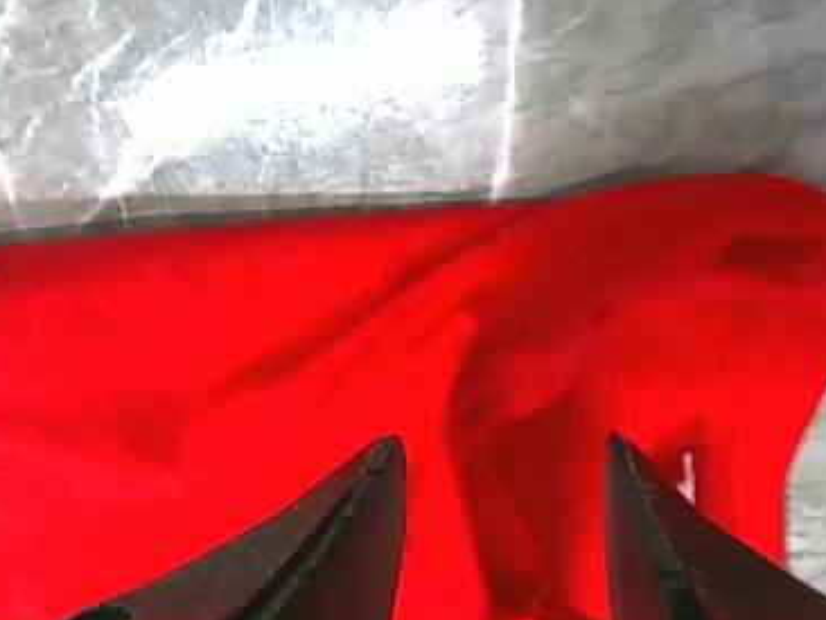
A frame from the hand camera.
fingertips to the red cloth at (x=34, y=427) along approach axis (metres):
0.040
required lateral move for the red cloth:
left
